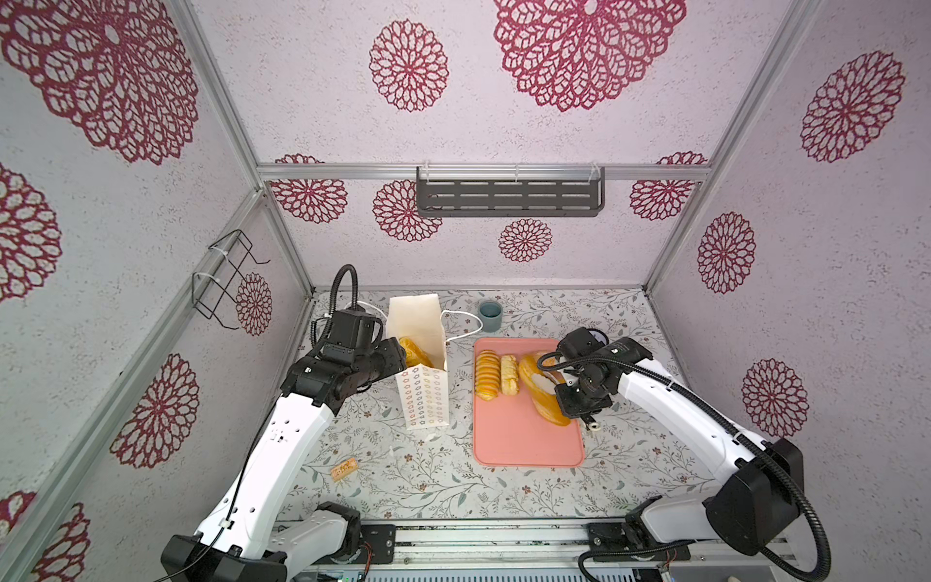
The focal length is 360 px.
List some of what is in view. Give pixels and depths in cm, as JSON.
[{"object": "small wooden block", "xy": [350, 466], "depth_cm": 84.6}]
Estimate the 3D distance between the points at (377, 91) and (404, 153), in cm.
15.0
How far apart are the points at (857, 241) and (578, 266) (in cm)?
68.0
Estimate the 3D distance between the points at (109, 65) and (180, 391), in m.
0.562
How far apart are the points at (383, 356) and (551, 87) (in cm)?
70.4
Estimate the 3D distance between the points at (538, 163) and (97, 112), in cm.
85.9
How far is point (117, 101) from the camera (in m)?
0.584
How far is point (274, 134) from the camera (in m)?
0.888
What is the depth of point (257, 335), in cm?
99.1
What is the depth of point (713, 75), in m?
0.799
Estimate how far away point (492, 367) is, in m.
0.993
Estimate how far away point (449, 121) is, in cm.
86.8
